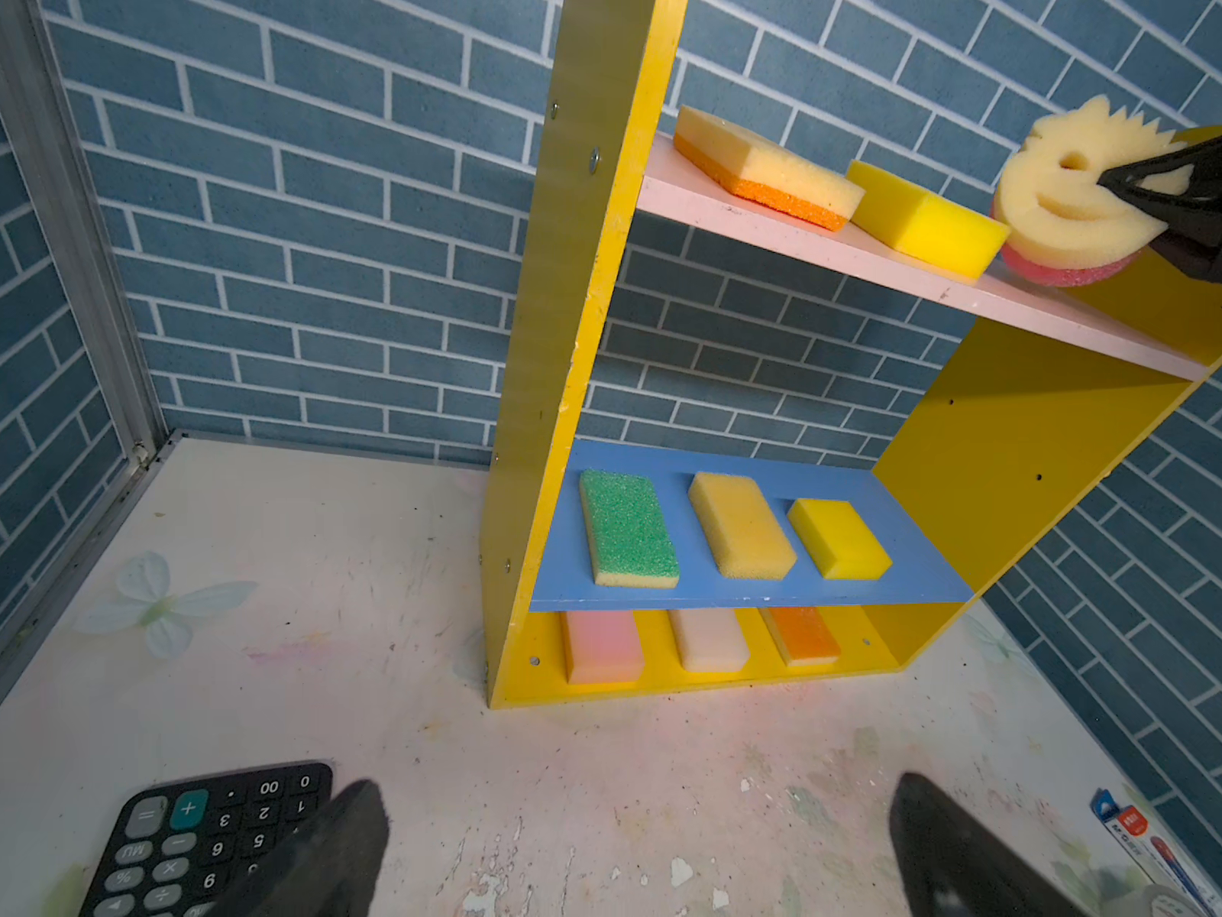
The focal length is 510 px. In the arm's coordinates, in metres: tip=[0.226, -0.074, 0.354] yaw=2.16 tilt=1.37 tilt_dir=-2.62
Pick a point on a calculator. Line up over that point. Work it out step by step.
Calculator: pixel (195, 832)
Spot straight below the gripper: below the picture
Gap right in the picture ≈ -0.181 m
Gap up in the picture ≈ 0.095 m
Picture right, in the arm's axes = (cos(yaw), sin(yaw)) = (cos(2.16), sin(2.16)) = (-0.556, 0.831)
Picture up, in the arm's axes = (-sin(yaw), cos(yaw)) = (-0.831, -0.556)
Move = gap right * picture right + gap up * picture up = -0.181 * (-0.556, 0.831) + 0.095 * (-0.831, -0.556) = (0.022, -0.203) m
New position = tip + move = (0.226, -0.074) + (0.022, -0.203) = (0.248, -0.277) m
Length of the move = sqrt(0.022^2 + (-0.203)^2) = 0.204 m
Lined up before the move (within 0.02 m)? 0.204 >= 0.02, so no
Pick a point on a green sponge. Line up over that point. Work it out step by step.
Green sponge: pixel (633, 558)
Spot straight below the gripper: below the picture
Gap right in the picture ≈ 0.066 m
Gap up in the picture ≈ 0.252 m
Picture right, in the arm's axes = (cos(yaw), sin(yaw)) = (cos(2.16), sin(2.16)) = (-0.556, 0.831)
Picture up, in the arm's axes = (-sin(yaw), cos(yaw)) = (-0.831, -0.556)
Move = gap right * picture right + gap up * picture up = 0.066 * (-0.556, 0.831) + 0.252 * (-0.831, -0.556) = (-0.246, -0.085) m
New position = tip + move = (0.226, -0.074) + (-0.246, -0.085) = (-0.020, -0.159) m
Length of the move = sqrt((-0.246)^2 + (-0.085)^2) = 0.260 m
Lined up before the move (within 0.02 m)? 0.260 >= 0.02, so no
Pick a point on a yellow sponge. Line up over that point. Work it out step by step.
Yellow sponge: pixel (751, 545)
Spot straight below the gripper: below the picture
Gap right in the picture ≈ 0.173 m
Gap up in the picture ≈ 0.290 m
Picture right, in the arm's axes = (cos(yaw), sin(yaw)) = (cos(2.16), sin(2.16)) = (-0.556, 0.831)
Picture up, in the arm's axes = (-sin(yaw), cos(yaw)) = (-0.831, -0.556)
Move = gap right * picture right + gap up * picture up = 0.173 * (-0.556, 0.831) + 0.290 * (-0.831, -0.556) = (-0.337, -0.017) m
New position = tip + move = (0.226, -0.074) + (-0.337, -0.017) = (-0.111, -0.091) m
Length of the move = sqrt((-0.337)^2 + (-0.017)^2) = 0.337 m
Lined up before the move (within 0.02 m)? 0.337 >= 0.02, so no
